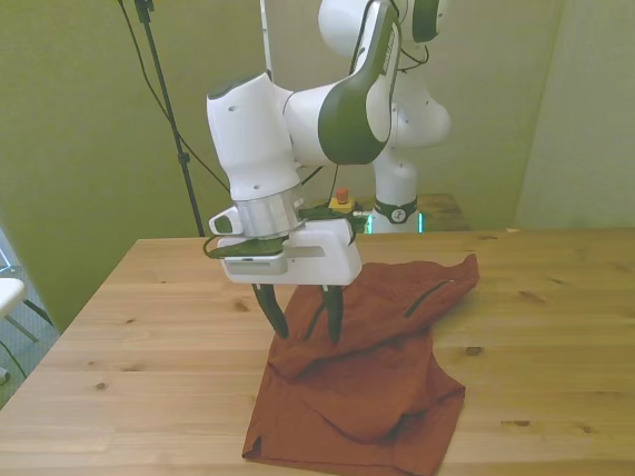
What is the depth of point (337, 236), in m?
0.515
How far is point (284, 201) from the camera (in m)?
0.514
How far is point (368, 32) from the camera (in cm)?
56.4
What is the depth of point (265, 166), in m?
0.494
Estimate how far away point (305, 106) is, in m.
0.522
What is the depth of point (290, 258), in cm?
55.1
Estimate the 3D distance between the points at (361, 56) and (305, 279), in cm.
28.6
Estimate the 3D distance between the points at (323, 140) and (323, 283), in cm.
16.9
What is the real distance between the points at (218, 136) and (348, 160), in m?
0.149
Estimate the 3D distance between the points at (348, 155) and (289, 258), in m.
0.145
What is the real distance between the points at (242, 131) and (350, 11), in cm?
26.3
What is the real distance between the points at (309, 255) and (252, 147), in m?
0.142
